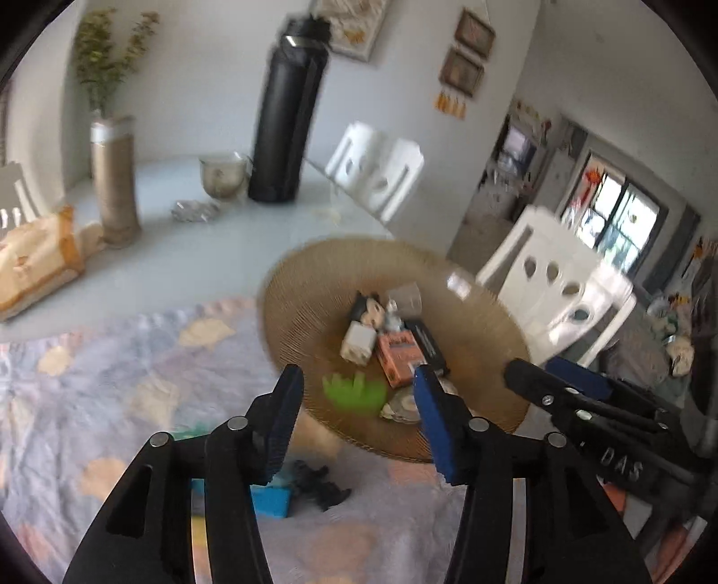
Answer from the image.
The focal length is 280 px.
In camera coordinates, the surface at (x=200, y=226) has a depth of 39.4 cm.
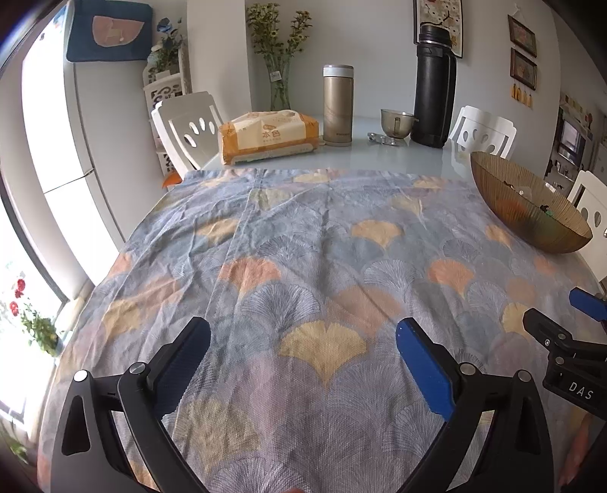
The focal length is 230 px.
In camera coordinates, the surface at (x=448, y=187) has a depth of 33.4 cm.
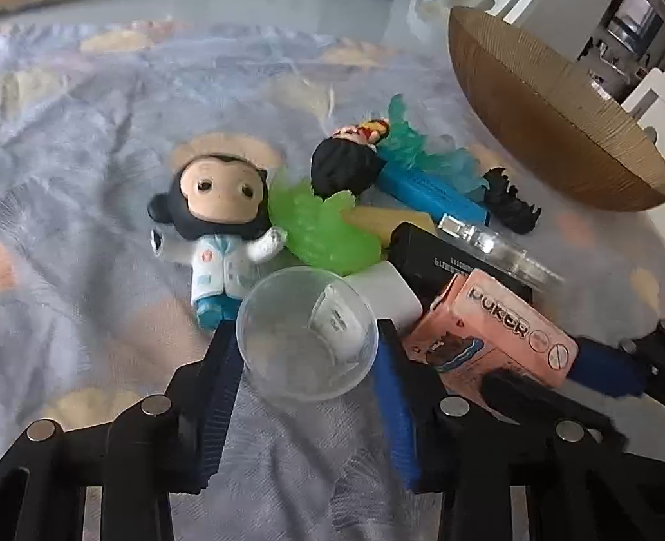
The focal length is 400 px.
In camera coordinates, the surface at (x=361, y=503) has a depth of 12.1 cm.
